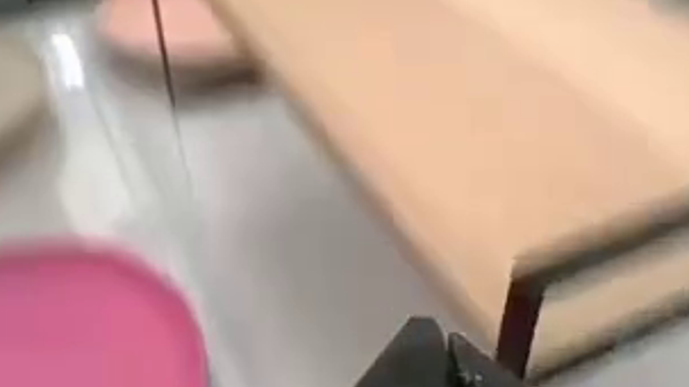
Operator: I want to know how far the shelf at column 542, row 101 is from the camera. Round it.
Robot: The shelf at column 542, row 101 is at a depth of 27 centimetres.
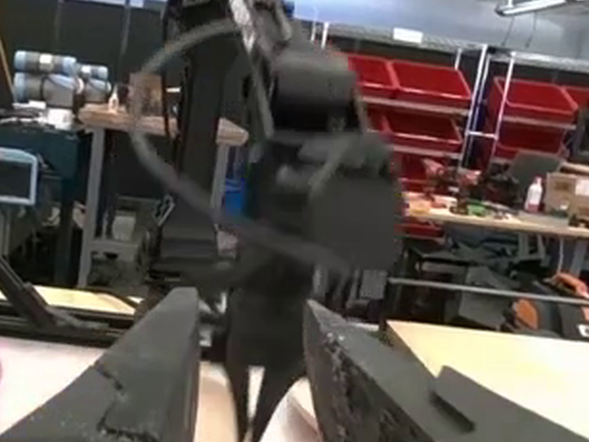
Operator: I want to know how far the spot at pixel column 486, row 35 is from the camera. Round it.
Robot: The spot at pixel column 486, row 35 is at a depth of 530 centimetres.
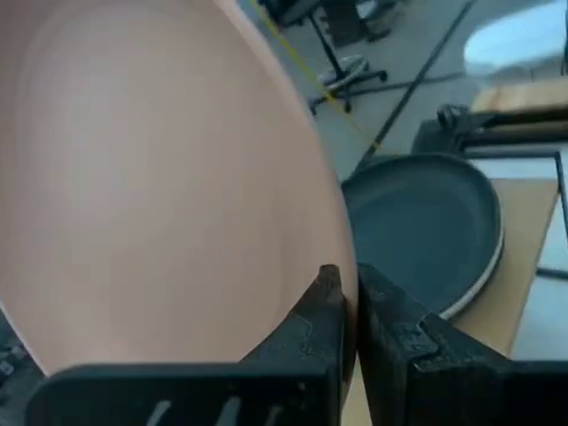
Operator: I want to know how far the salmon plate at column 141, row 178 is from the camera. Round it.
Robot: The salmon plate at column 141, row 178 is at a depth of 15 centimetres.
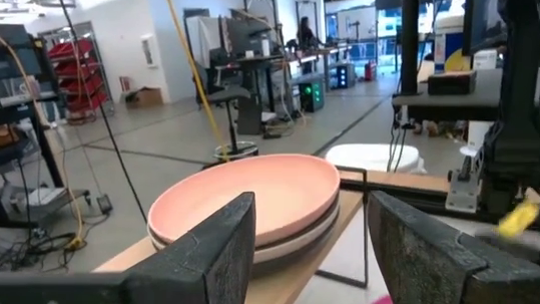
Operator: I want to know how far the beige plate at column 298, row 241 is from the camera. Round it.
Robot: The beige plate at column 298, row 241 is at a depth of 27 centimetres.
